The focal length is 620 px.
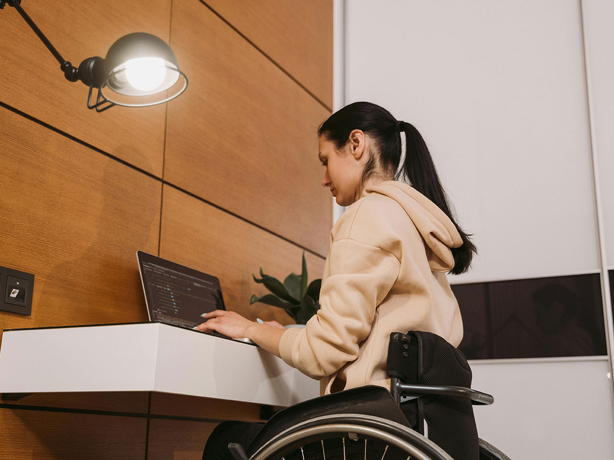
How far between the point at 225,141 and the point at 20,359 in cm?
118

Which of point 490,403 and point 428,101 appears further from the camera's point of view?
point 428,101

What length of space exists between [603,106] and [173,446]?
7.25 feet

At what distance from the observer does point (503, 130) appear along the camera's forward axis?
9.42 feet

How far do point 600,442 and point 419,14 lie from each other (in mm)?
2185

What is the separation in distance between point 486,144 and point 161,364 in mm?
2175

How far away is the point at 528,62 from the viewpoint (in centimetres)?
288

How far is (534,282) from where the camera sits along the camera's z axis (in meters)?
2.67

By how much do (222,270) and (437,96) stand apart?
153cm

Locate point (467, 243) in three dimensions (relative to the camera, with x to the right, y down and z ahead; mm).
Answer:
(371, 30, 1427)

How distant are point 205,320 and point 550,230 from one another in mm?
1606

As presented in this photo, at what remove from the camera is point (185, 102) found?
2118 millimetres

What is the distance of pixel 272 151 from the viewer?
260 centimetres

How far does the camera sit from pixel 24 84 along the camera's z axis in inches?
60.7

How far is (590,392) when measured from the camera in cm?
247

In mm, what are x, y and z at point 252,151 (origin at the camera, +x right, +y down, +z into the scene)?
(-218, -315, 2463)

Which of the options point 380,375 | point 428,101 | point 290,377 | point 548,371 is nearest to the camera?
point 380,375

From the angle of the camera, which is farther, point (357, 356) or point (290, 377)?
point (290, 377)

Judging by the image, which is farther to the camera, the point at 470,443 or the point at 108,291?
the point at 108,291

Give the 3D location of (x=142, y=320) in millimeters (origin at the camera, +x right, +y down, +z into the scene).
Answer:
(-489, 270, 1826)

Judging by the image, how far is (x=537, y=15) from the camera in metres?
2.92

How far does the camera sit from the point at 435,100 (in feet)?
10.1

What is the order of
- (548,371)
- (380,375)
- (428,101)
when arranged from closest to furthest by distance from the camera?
(380,375) → (548,371) → (428,101)
